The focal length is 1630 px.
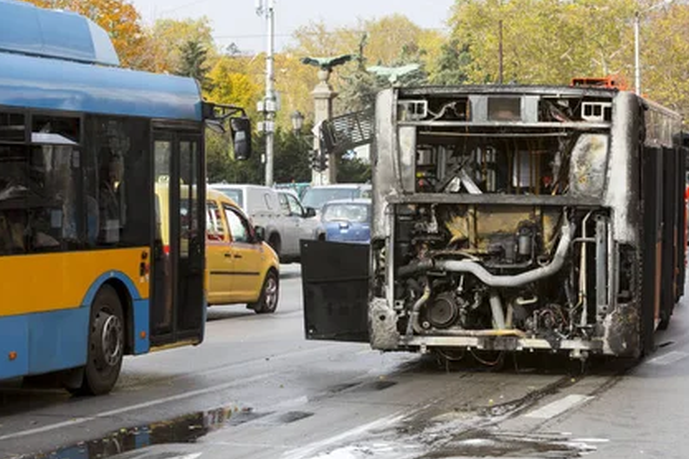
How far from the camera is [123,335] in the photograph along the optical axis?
13599 mm

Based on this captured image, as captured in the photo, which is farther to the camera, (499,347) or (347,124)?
(347,124)

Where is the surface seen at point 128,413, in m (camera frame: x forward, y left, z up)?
(12.25, 1.62, -1.38)

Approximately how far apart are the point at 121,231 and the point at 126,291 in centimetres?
53

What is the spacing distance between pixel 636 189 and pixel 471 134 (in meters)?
1.58

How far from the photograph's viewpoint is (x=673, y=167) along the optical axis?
18.6m

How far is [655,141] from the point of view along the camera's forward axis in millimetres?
16216

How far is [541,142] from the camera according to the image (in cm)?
1484

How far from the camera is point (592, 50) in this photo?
7921 cm

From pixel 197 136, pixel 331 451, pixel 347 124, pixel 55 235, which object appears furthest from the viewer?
pixel 347 124

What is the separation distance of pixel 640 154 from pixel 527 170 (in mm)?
1047

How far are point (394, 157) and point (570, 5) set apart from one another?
6531 centimetres

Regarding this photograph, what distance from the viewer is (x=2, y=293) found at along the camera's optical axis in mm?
11696

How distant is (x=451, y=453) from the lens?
10263 mm

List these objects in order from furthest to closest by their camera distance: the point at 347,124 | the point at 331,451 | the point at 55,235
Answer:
the point at 347,124
the point at 55,235
the point at 331,451

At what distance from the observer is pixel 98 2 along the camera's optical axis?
67210 mm

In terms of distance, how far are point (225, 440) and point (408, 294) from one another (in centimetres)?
411

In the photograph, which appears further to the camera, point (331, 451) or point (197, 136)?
point (197, 136)

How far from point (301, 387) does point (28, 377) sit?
2.30 meters

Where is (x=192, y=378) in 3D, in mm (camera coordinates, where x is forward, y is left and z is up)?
(14786, 1372, -1350)

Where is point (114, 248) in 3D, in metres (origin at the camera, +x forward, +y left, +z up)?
(13.28, 1.86, -0.15)

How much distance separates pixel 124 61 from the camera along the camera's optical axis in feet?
224
